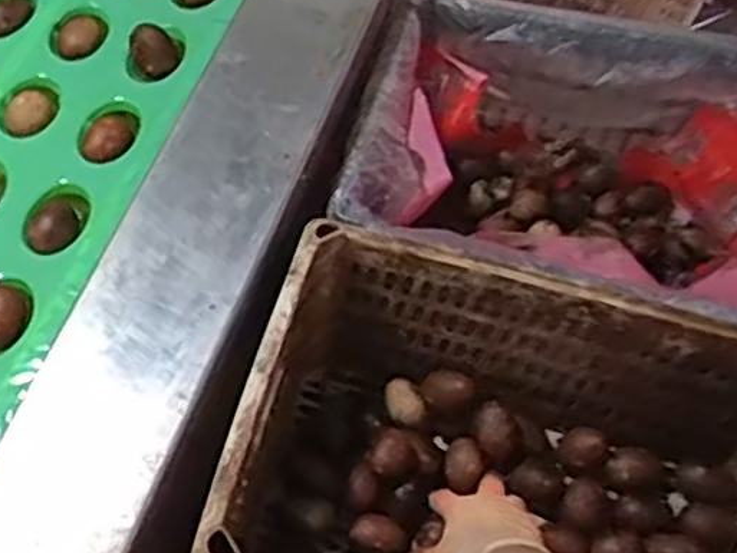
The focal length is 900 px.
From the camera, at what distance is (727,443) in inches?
32.25

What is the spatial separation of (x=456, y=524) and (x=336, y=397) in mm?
178

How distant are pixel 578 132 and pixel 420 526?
447 millimetres

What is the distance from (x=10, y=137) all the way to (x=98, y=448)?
0.308 metres

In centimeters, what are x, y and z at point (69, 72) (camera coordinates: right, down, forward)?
(-27.0, -18.5, 78.6)

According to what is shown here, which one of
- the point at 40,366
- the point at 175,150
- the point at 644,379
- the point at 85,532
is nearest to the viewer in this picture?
the point at 85,532

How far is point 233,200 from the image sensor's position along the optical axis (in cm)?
70.1

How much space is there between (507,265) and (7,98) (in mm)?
451

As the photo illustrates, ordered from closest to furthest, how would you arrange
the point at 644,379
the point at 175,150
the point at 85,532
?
the point at 85,532 → the point at 175,150 → the point at 644,379

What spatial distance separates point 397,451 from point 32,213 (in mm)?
366

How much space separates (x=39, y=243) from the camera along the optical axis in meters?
0.683

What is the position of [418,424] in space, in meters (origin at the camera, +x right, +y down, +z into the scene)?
(0.042, 0.135, 0.843)

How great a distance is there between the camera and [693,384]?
77.5cm

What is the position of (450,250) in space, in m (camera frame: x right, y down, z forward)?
(0.062, -0.021, 0.743)

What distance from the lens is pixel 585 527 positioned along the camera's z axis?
0.805 metres

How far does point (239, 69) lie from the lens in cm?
76.8

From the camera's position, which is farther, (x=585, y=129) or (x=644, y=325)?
(x=585, y=129)

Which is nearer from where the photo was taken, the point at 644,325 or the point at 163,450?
the point at 163,450

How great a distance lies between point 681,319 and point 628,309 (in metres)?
0.037

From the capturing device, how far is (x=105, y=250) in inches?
26.06

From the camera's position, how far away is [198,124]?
0.732 meters

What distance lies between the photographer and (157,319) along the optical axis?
641 millimetres
